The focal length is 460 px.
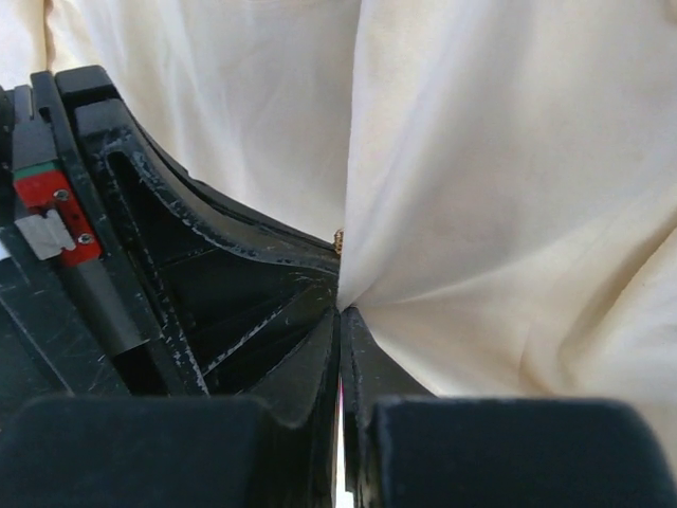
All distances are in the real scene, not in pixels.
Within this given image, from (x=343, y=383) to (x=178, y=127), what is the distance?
217 millimetres

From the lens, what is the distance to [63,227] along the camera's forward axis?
80mm

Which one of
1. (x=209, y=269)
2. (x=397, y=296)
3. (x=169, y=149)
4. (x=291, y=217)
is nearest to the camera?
(x=209, y=269)

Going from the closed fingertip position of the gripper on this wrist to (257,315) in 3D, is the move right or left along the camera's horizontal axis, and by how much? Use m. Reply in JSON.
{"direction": "left", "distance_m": 0.027}

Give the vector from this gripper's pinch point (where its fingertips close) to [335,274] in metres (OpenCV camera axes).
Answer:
(-0.002, -0.013, 0.012)

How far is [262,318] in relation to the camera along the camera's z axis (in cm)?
15.0

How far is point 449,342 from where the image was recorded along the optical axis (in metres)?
0.185

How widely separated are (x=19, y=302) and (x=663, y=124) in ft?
0.587

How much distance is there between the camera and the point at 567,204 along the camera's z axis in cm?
16.1

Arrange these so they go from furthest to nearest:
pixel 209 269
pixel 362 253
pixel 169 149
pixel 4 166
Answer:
1. pixel 169 149
2. pixel 362 253
3. pixel 209 269
4. pixel 4 166

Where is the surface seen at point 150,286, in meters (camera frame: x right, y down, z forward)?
(-0.043, 0.008, 0.106)

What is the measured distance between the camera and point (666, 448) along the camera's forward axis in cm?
15.9

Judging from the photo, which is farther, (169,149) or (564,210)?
(169,149)

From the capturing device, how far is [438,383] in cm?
18.9

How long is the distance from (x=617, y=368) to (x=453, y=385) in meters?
0.060

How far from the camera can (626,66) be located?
0.145 m

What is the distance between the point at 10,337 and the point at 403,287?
0.415 feet

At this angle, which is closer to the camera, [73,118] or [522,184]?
[73,118]

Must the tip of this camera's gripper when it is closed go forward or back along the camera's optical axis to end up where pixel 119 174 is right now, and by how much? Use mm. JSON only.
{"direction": "back", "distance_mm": 56}

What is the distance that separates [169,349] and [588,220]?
143 mm

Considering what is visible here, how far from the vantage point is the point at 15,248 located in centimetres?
7.8

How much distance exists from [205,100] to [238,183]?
4.8cm

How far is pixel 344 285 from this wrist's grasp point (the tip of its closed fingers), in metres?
0.010

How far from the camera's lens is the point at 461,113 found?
15.5 centimetres

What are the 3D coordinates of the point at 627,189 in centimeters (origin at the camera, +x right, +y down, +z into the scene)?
(9.7, -2.1, 15.2)

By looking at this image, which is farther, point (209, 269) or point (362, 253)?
point (362, 253)

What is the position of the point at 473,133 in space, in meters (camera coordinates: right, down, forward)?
(0.047, -0.042, 0.160)
